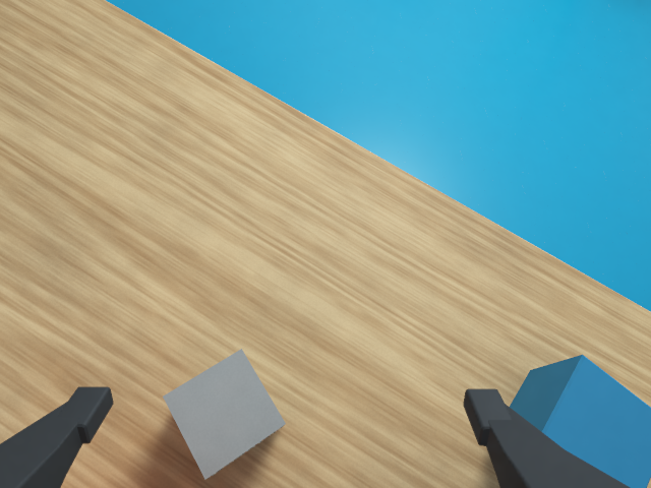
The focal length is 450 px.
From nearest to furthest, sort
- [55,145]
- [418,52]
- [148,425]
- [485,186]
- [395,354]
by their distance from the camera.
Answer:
1. [148,425]
2. [395,354]
3. [55,145]
4. [485,186]
5. [418,52]

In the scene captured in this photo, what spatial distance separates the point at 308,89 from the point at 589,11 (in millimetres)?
1224

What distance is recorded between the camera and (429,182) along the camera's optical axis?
1.321 metres

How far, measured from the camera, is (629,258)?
130.9 cm

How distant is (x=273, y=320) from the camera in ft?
0.804

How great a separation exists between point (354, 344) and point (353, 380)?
0.76 inches

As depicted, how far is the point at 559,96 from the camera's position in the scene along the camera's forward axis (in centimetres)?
155.1

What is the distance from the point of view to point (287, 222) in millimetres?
271

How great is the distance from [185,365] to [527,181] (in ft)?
4.453

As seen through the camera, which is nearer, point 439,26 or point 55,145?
point 55,145

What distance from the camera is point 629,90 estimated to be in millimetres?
1612

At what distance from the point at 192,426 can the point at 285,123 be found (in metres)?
0.196

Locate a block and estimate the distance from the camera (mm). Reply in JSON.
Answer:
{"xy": [224, 413], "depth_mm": 188}

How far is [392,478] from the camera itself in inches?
8.70

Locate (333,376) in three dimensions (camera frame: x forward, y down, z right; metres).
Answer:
(0.237, 0.069, 0.004)

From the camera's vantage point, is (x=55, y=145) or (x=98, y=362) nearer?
(x=98, y=362)

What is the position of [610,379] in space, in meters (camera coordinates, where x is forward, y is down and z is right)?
(0.208, 0.062, 0.131)

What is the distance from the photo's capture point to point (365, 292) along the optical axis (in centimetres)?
25.9
